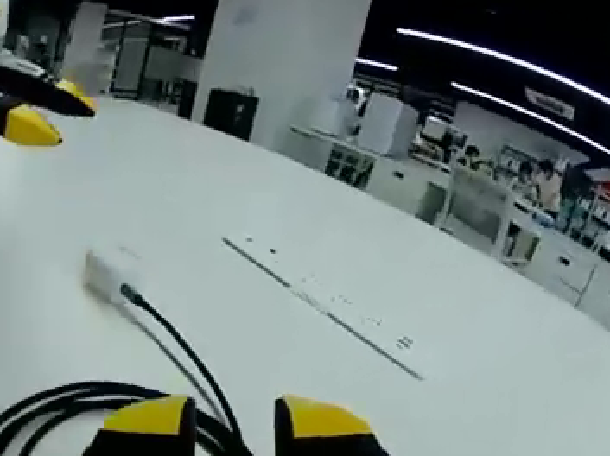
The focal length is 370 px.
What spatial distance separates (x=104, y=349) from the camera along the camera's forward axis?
223 millimetres

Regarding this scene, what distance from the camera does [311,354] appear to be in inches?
11.85

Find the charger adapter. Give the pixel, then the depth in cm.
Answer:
(114,270), 27.5 cm

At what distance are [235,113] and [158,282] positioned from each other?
2.75 m

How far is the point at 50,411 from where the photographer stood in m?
0.16

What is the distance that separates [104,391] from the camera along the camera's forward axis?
0.19m

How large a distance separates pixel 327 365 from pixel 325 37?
10.967 feet

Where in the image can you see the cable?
[196,360]

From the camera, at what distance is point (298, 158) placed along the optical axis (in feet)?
10.94

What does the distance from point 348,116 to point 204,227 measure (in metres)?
2.50

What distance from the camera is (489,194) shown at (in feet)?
5.63

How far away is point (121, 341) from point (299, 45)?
308.3 cm

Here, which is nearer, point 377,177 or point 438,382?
point 438,382

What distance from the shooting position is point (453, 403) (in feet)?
0.95

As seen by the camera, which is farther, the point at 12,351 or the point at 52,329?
the point at 52,329

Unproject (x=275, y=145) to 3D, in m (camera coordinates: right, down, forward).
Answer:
(-0.239, -0.707, 3.090)

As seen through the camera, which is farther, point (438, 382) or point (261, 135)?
point (261, 135)

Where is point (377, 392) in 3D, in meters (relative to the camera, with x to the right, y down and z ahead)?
(0.065, 0.135, 0.279)

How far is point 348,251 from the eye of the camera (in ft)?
1.84

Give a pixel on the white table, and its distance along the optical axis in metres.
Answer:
(491, 408), 0.294 metres
